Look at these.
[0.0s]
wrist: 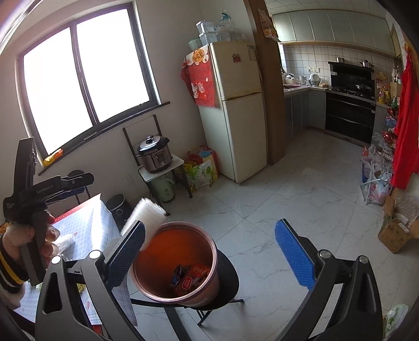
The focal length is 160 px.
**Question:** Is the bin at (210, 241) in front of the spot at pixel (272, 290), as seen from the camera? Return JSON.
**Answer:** {"estimate": true}

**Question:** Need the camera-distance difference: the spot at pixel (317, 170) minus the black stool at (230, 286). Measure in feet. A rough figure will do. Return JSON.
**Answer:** {"estimate_ft": 3}

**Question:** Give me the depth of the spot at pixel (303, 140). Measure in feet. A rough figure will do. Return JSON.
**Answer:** {"estimate_ft": 7}

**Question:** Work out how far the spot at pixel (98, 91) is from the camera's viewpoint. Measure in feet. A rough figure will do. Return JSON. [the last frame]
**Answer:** {"estimate_ft": 4}

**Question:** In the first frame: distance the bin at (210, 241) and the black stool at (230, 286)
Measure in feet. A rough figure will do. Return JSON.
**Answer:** {"estimate_ft": 1}

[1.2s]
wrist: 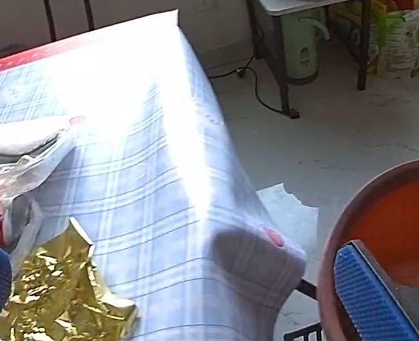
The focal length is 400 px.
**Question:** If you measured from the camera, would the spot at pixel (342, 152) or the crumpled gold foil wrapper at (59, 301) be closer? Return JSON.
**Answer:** {"estimate": "crumpled gold foil wrapper at (59, 301)"}

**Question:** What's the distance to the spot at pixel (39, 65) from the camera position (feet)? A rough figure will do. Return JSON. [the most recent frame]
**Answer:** {"estimate_ft": 2}

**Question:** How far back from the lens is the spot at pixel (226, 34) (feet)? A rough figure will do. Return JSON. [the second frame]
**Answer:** {"estimate_ft": 5}

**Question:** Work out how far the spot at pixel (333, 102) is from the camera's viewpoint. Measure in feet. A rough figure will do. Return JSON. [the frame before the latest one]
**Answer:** {"estimate_ft": 6}

